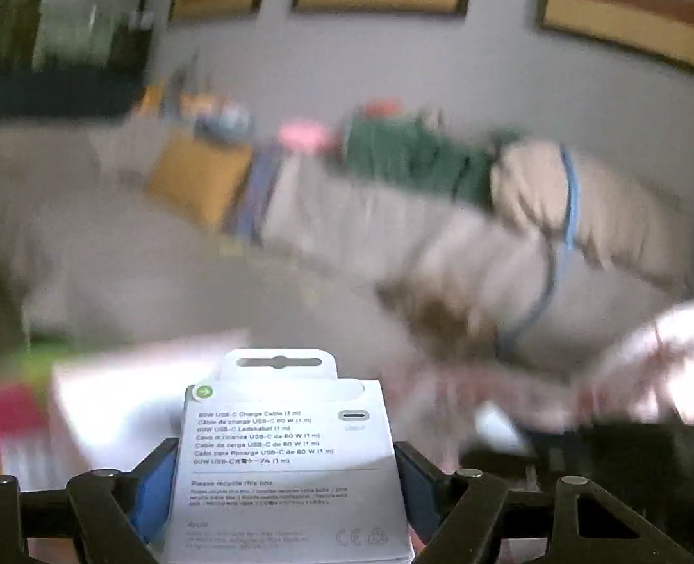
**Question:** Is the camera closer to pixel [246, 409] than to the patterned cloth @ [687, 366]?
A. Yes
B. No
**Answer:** A.

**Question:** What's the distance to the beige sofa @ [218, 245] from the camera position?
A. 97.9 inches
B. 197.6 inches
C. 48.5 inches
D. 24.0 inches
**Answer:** C.

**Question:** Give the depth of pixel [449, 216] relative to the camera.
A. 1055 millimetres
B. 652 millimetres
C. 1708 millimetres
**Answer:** A.

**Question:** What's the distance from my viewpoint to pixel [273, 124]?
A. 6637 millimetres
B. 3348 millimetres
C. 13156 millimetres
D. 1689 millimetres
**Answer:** D.

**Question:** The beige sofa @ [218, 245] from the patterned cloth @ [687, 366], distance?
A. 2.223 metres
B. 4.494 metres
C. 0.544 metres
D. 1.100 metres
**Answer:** D.

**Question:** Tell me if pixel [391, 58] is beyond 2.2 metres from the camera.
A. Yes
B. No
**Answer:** B.

